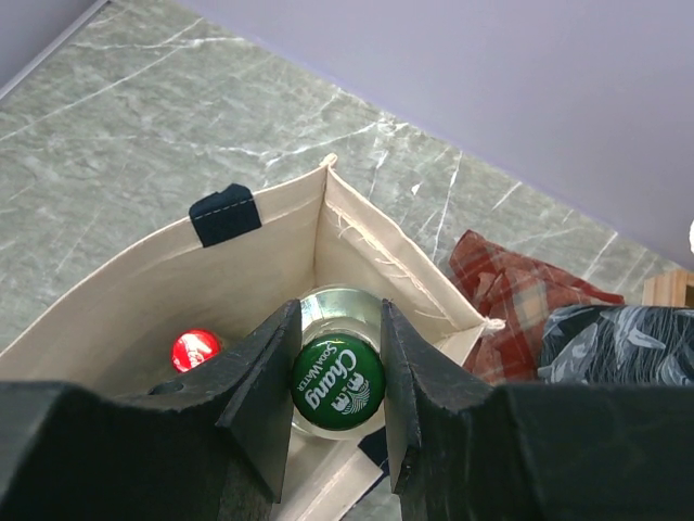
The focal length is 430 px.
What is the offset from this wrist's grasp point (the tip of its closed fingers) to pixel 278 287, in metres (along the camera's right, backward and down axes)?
(-0.062, -0.225, 0.007)

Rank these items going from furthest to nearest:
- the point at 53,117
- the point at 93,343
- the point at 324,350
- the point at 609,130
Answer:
the point at 53,117, the point at 609,130, the point at 93,343, the point at 324,350

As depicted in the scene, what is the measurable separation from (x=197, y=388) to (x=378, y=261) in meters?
0.211

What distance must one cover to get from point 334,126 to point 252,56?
15.8cm

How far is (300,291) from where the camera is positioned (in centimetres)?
45.4

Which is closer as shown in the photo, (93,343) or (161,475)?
(161,475)

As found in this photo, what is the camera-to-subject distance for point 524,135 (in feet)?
1.736

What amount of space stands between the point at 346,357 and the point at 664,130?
0.480 meters

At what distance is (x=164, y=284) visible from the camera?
277 millimetres

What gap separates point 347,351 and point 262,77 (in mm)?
554

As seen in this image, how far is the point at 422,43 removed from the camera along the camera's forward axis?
490mm

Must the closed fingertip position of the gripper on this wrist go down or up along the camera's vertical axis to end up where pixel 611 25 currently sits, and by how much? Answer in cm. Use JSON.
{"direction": "up", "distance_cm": 23.0}

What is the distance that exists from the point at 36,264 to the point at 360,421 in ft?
1.622

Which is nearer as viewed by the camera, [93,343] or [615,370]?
[93,343]

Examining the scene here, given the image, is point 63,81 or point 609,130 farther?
point 63,81

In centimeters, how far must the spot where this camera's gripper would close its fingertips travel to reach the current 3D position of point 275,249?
16.8

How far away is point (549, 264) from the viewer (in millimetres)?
555

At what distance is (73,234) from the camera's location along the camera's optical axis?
0.483m

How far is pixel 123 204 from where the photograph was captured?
502 millimetres

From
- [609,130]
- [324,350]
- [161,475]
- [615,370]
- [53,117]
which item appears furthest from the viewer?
[53,117]

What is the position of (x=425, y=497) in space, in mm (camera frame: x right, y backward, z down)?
(6, -37, 21)

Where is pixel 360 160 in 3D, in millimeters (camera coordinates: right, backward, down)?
(7, -566, -129)

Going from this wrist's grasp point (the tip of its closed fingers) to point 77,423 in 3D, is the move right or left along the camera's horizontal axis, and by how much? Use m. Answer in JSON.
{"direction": "left", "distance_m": 0.016}

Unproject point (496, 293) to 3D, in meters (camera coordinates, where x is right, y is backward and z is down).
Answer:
(0.164, -0.494, 0.041)

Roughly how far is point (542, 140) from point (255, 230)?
408 mm

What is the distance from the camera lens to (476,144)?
0.579m

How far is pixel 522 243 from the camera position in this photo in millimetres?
559
